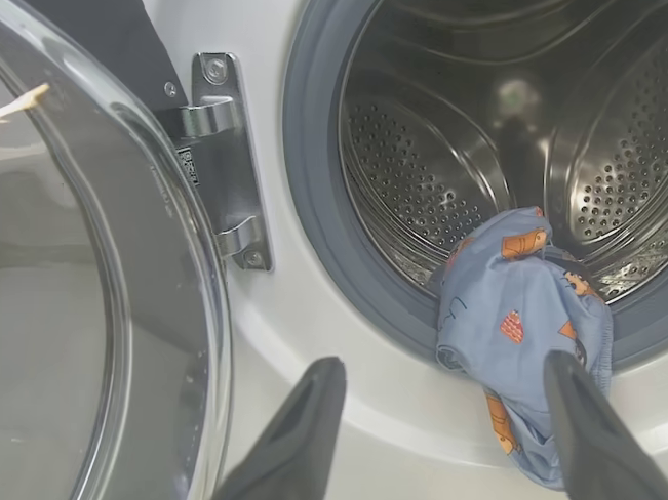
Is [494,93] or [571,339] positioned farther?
[494,93]

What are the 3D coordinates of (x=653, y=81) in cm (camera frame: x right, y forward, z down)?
(37.2, 54.5, -20.5)

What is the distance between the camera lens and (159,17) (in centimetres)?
32.1

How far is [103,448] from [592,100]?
59.5 cm

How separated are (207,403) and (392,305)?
0.603 ft

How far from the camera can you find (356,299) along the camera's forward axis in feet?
1.238

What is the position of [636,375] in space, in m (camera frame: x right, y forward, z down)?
(0.231, 0.338, 0.095)

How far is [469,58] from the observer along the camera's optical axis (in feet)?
1.984

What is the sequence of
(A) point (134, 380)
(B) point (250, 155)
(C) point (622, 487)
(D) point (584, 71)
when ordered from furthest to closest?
(D) point (584, 71), (B) point (250, 155), (A) point (134, 380), (C) point (622, 487)

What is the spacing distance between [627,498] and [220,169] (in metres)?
0.317

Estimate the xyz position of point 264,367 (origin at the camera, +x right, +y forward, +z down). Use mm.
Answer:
(-51, 397, 90)

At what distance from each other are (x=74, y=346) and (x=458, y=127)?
51.3cm

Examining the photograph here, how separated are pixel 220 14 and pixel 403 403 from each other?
29.4 cm

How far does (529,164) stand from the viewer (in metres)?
0.626

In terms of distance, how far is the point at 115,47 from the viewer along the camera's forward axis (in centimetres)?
26.5

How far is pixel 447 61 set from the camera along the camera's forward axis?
2.024 feet

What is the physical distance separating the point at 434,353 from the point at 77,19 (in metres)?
0.284

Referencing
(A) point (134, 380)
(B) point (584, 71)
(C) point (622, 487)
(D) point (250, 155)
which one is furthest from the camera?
(B) point (584, 71)

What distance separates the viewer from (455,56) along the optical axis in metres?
0.609

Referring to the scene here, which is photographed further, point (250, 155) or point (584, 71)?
point (584, 71)

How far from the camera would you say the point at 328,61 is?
31.8 cm

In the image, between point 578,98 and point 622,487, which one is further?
point 578,98

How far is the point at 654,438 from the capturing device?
13.41 inches
